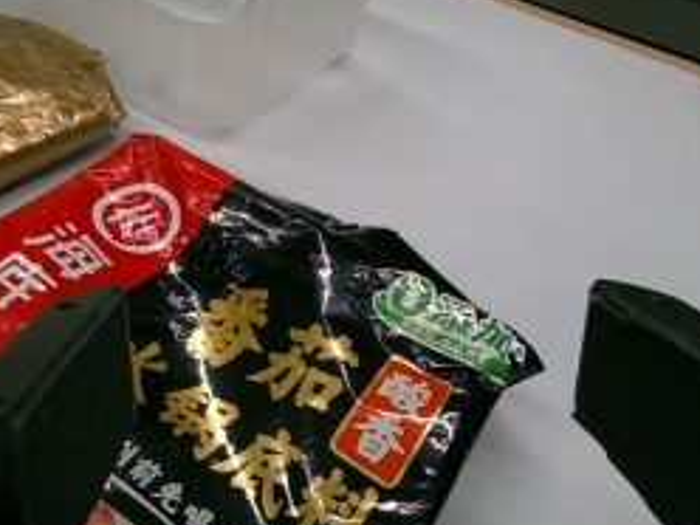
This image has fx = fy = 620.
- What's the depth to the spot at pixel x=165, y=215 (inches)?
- The depth is 7.3 in.
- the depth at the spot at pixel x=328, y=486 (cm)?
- Estimated at 13.7 cm.
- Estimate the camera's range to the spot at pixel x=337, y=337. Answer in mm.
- About 159 mm from the camera.
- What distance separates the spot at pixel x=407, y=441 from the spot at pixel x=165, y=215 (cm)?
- That's roughly 9.8 cm.
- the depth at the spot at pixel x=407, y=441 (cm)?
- It's roughly 14.5 cm from the lens.
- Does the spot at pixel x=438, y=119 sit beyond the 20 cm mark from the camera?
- yes
